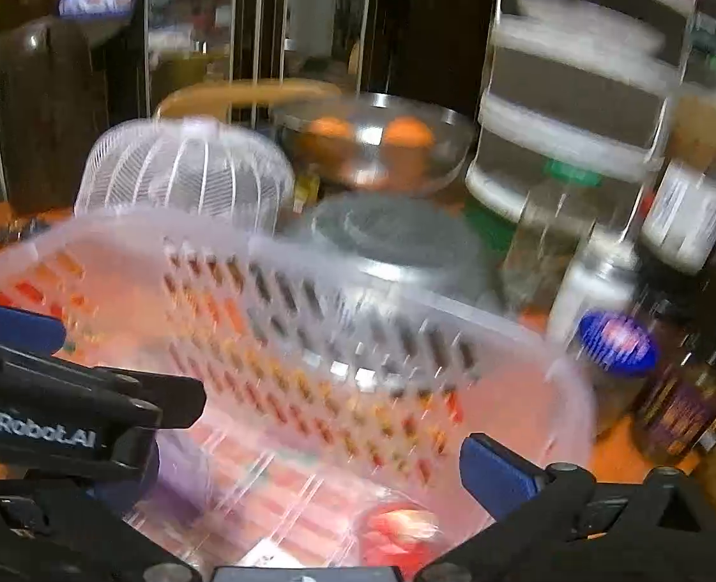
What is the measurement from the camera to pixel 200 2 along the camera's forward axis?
89.8 centimetres

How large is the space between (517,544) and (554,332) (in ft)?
1.254

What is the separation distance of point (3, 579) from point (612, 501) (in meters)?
0.099

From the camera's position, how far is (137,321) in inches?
11.34

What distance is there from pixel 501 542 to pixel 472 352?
154mm

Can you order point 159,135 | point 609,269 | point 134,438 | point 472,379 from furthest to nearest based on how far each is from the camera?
point 159,135
point 609,269
point 472,379
point 134,438

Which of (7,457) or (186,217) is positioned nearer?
(7,457)

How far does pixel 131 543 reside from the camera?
57 millimetres

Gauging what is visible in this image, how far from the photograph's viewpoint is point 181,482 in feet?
0.804

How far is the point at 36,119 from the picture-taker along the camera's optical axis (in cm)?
47.2

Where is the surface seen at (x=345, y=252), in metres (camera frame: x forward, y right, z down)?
(0.376, -0.009, -0.030)

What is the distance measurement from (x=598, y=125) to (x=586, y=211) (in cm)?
10.7

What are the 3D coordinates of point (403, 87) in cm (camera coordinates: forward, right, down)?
(118.3, 12.8, -54.0)

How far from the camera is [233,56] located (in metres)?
1.006

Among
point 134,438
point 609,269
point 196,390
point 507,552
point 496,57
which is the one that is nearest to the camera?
point 507,552

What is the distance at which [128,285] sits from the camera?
27.5 cm

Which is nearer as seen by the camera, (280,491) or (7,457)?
(7,457)

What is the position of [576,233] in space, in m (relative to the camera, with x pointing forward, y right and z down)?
(0.413, 0.206, -0.056)

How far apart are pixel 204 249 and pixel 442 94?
115.7 cm

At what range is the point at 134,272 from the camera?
0.896ft

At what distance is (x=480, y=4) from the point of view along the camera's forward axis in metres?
1.120

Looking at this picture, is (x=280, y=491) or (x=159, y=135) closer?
(x=280, y=491)

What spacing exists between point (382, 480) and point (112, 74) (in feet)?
3.301
